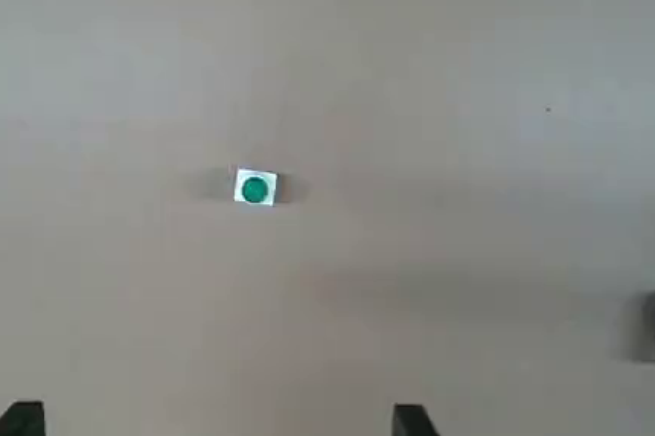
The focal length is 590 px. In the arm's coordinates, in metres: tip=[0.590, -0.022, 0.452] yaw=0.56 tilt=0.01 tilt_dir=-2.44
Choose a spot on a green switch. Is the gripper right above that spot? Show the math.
Green switch: at (255, 186)
Where the gripper would land: (258, 215)
Error right in the picture ~ 0.000 m
Error up in the picture ~ 0.033 m
Picture right, in the arm's axes = (cos(yaw), sin(yaw)) = (cos(0.56), sin(0.56)) = (0.847, 0.531)
Picture up, in the arm's axes = (-sin(yaw), cos(yaw)) = (-0.531, 0.847)
Move = error right * picture right + error up * picture up = 0.000 * (0.847, 0.531) + 0.033 * (-0.531, 0.847) = (-0.018, 0.028) m
Target = tip + move = (0.590, -0.022) + (-0.018, 0.028) = (0.572, 0.006) m
Length of the move = sqrt((-0.018)**2 + 0.028**2) = 0.033 m
Lined up (within 0.02 m)? 0.033 >= 0.02, so no
